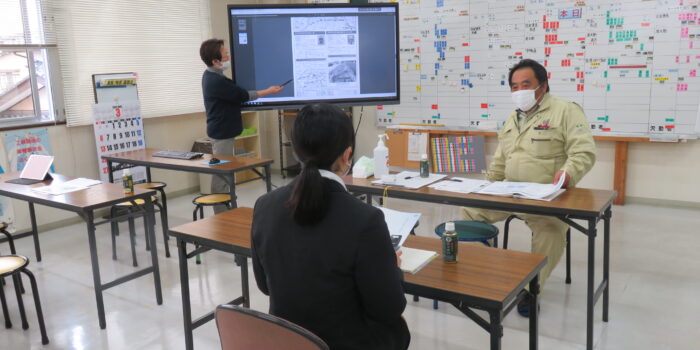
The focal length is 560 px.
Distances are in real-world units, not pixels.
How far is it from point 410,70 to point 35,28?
3.44 m

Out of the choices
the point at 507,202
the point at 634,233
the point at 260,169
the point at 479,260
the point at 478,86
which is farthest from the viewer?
the point at 260,169

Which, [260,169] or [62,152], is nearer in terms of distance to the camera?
[62,152]

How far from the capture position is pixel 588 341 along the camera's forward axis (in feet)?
8.45

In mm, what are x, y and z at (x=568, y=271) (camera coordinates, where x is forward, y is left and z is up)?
(3432, -1340, -592)

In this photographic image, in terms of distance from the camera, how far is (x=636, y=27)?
4668 mm

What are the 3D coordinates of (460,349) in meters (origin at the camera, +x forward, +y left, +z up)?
(2.65, -0.52, -0.83)

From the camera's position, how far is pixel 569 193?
2.69 metres

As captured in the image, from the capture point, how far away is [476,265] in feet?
6.15

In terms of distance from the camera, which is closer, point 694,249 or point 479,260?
point 479,260

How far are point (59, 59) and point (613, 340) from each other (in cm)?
461

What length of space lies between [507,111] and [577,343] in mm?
2996

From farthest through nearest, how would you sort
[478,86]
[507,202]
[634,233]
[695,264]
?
[478,86] > [634,233] > [695,264] > [507,202]

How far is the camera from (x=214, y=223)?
2.49 m

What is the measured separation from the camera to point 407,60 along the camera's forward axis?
5.82 meters

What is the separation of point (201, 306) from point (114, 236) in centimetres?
115

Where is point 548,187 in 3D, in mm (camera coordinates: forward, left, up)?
(2711, -961, -61)

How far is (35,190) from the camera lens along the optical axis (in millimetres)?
3234

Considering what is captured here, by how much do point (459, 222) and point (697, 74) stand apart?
286 cm

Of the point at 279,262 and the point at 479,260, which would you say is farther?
the point at 479,260

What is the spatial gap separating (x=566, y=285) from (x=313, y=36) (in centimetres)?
227

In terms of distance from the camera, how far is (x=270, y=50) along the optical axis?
3807 millimetres

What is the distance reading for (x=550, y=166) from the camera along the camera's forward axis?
3.06 m
